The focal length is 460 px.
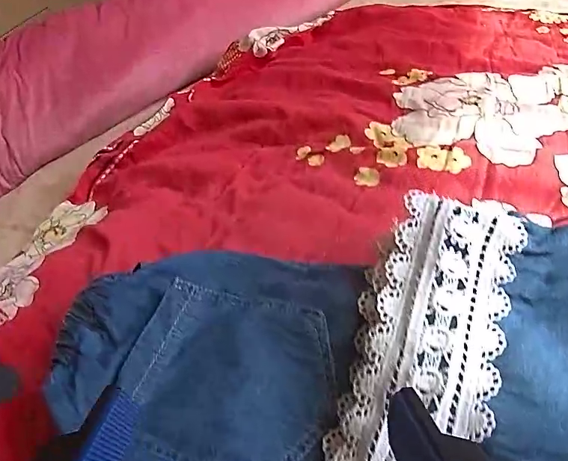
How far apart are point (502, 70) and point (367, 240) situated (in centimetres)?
28.9

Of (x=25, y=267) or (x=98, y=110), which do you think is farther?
(x=98, y=110)

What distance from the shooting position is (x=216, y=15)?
71.3 centimetres

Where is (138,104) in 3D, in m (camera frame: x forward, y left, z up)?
(0.698, 0.231, 0.207)

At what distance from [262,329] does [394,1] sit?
760mm

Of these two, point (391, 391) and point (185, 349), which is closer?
point (391, 391)

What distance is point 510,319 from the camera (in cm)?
19.5

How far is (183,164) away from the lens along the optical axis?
458 millimetres

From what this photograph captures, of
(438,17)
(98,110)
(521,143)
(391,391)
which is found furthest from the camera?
(98,110)

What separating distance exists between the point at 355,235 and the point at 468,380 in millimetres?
145

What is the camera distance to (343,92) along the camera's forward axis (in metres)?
0.473

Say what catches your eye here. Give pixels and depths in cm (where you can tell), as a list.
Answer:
- rolled pink blanket (129, 65): 66.9 cm
- white lace hem (441, 352)
- back pocket (242, 386): 21.6 cm

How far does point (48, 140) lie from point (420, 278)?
64.2 centimetres

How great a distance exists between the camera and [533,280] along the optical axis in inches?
8.15

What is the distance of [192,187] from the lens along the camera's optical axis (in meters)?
0.434

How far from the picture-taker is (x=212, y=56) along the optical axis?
2.352 feet

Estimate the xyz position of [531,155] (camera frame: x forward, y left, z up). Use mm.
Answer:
(312, -189, 61)

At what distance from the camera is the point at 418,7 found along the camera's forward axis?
2.026 ft
